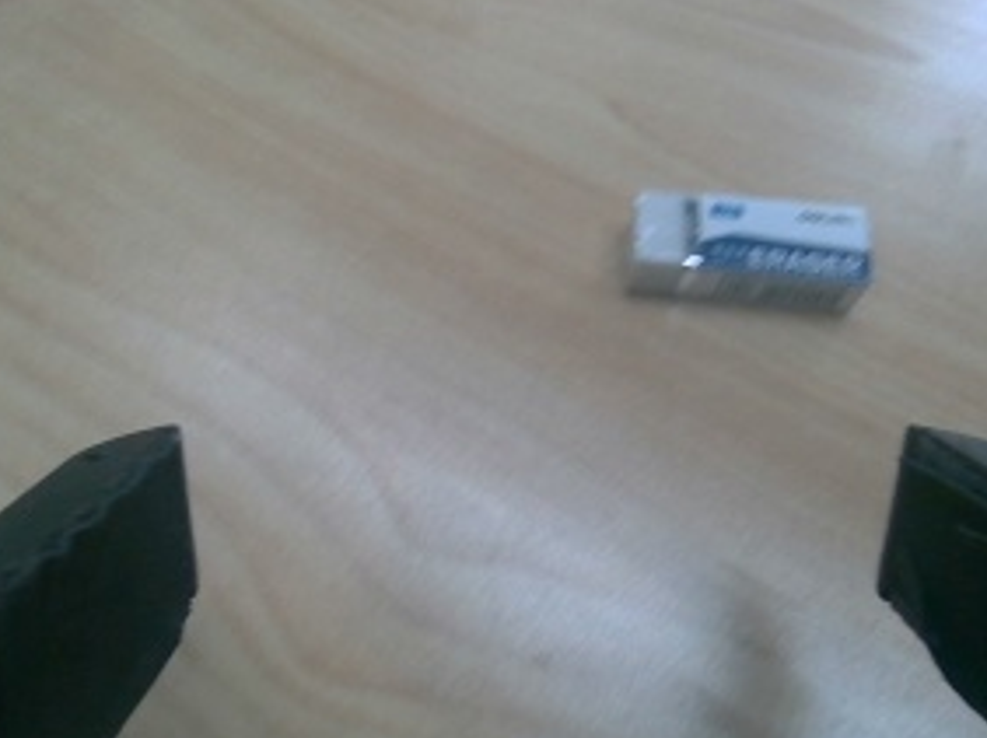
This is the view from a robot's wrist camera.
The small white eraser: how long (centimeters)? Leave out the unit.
4.3
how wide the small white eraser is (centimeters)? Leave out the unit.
1.9
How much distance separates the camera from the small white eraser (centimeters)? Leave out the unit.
14.1
